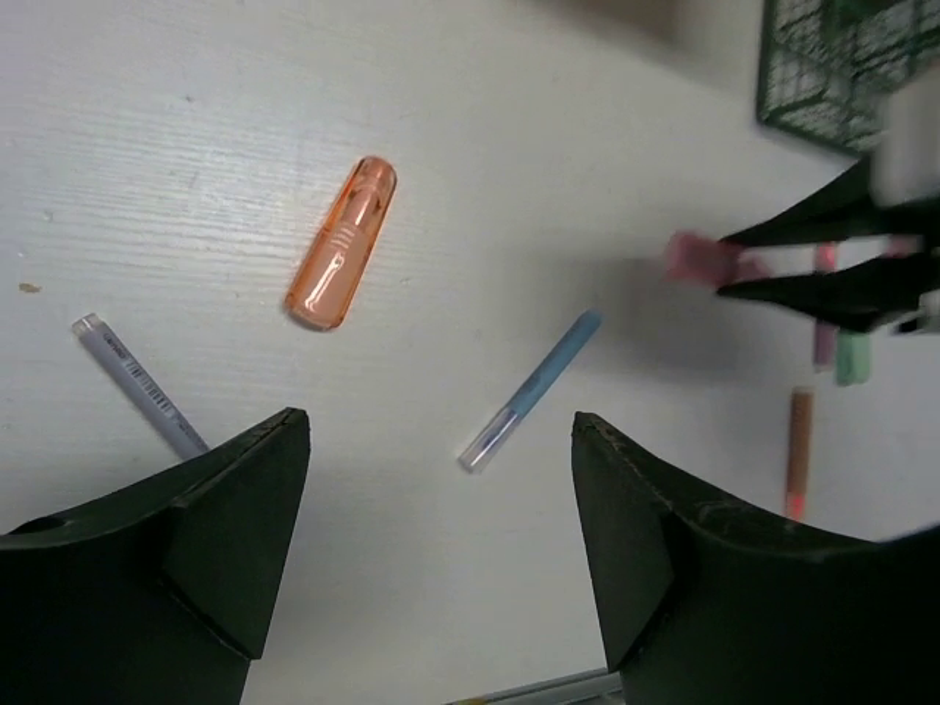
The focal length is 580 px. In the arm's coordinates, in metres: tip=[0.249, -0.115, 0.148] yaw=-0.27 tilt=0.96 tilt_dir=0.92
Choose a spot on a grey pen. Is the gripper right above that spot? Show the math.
Grey pen: at (93, 331)
Where the gripper would land: (313, 389)
Error right in the picture ≈ -0.089 m
Error up in the picture ≈ 0.027 m
Picture right, in the arm's axes = (cos(yaw), sin(yaw)) = (cos(-0.27), sin(-0.27)) = (0.964, -0.267)
Picture up, in the arm's axes = (-sin(yaw), cos(yaw)) = (0.267, 0.964)
Move = error right × picture right + error up × picture up = -0.089 × (0.964, -0.267) + 0.027 × (0.267, 0.964) = (-0.079, 0.050) m
New position = tip + move = (0.249, -0.115) + (-0.079, 0.050) = (0.170, -0.065) m
Length of the move = √((-0.079)² + 0.050²) = 0.093 m
Lined up (within 0.02 m)? 0.093 ≥ 0.02, so no
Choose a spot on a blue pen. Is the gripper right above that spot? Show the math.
Blue pen: at (485, 447)
Where the gripper would land: (313, 389)
Error right in the picture ≈ 0.091 m
Error up in the picture ≈ -0.034 m
Picture right, in the arm's axes = (cos(yaw), sin(yaw)) = (cos(-0.27), sin(-0.27)) = (0.964, -0.267)
Picture up, in the arm's axes = (-sin(yaw), cos(yaw)) = (0.267, 0.964)
Move = error right × picture right + error up × picture up = 0.091 × (0.964, -0.267) + (-0.034) × (0.267, 0.964) = (0.079, -0.057) m
New position = tip + move = (0.249, -0.115) + (0.079, -0.057) = (0.328, -0.172) m
Length of the move = √(0.079² + (-0.057)²) = 0.097 m
Lined up (within 0.02 m)? 0.097 ≥ 0.02, so no
